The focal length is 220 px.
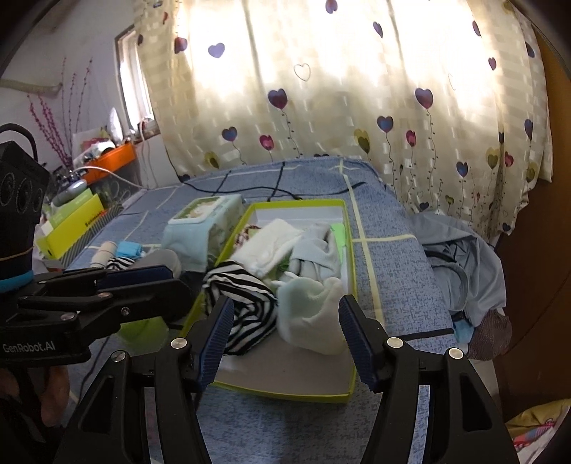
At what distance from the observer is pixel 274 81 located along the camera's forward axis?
504 millimetres

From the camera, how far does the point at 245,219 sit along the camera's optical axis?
33.3 centimetres

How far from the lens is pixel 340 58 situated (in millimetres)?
412

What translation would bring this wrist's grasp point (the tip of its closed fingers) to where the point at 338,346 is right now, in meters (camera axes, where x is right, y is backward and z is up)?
(0.042, -0.029, -0.047)

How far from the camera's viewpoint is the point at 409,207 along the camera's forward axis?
641 millimetres

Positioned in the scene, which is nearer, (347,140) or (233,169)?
(347,140)

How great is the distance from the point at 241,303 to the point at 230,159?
0.568 meters

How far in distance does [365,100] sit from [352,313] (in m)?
0.575

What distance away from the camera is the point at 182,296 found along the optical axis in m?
0.109

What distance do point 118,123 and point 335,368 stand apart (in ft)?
3.380

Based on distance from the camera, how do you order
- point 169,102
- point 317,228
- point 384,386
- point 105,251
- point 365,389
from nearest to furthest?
point 384,386 → point 365,389 → point 317,228 → point 105,251 → point 169,102

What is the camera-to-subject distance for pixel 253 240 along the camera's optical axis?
9.20 inches

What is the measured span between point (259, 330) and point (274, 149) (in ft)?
1.809

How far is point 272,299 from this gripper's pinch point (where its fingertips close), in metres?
0.067

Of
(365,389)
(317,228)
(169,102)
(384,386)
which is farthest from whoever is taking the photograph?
(169,102)

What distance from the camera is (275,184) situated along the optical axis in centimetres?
50.8

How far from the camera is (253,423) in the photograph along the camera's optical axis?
13.0cm

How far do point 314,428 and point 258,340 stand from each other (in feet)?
0.315

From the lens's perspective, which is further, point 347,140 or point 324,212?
point 347,140

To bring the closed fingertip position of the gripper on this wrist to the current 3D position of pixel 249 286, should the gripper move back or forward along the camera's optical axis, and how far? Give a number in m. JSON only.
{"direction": "forward", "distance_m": 0.057}

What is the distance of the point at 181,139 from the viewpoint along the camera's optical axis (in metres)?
0.579

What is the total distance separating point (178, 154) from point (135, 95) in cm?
44.0

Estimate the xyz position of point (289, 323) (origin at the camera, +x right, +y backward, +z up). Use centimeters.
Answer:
(0.4, -16.1, -6.2)

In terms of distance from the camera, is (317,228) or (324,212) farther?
(324,212)

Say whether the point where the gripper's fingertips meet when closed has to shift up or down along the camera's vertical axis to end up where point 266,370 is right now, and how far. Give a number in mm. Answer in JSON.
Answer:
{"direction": "down", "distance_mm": 76}

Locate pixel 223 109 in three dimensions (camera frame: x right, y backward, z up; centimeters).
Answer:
(-17.8, -53.5, 38.7)

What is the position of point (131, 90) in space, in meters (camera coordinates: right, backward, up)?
(-0.646, -0.583, 0.644)
